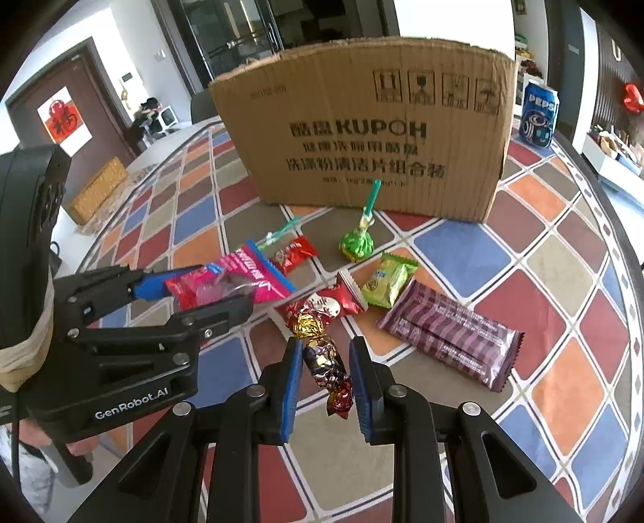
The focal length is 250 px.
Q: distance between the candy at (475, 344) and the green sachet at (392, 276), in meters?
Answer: 0.072 m
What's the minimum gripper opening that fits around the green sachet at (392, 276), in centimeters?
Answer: 2.3 cm
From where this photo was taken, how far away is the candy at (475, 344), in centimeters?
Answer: 13.2 cm
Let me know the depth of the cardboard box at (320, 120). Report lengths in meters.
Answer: 0.156 m
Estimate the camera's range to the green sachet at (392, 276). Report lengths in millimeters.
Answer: 164 mm
